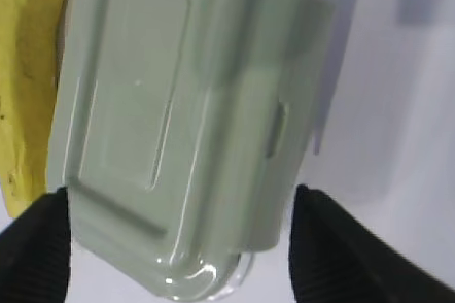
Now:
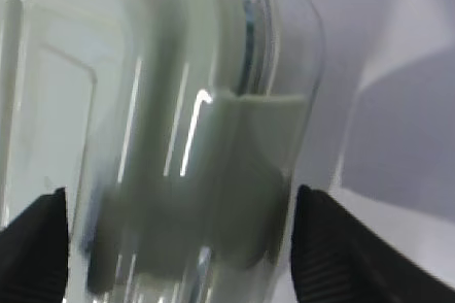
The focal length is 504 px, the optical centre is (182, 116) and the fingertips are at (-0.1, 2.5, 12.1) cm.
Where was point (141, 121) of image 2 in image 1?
[237, 21]
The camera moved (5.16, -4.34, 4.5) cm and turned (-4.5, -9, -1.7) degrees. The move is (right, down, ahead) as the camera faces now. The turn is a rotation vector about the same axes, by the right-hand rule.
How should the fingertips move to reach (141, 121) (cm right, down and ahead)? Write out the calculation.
In image 1: (237, 21)
Lens distortion: small
With the camera's turn undone = (237, 21) rotated by (4.5, 9, 1.7) degrees = (325, -21)
Disparity in x = 325 - 141 = 184 px
Pixels from centre = 325 - 182 = 143 px
Depth = (focal length * move right - pixels from centre * move ahead) / disparity = (504 * 5.16 - 143 * 4.5) / 184 = (2600.64 - 643.5) / 184 = 1957.14 / 184 = 10.6 cm
Right of the camera = (x - centre x) * depth / focal length = (141 - 182) * 10.6 / 504 = -0.9 cm
Down from the camera = (y - centre y) * depth / focal length = (121 - 116) * 10.6 / 504 = 0.1 cm
From the fingertips = (right, down, depth) - fingertips = (-0.9, 0.1, 10.6) - (-0.1, 2.5, 12.1) = (-0.8, -2.4, -1.5) cm
Between the fingers? no
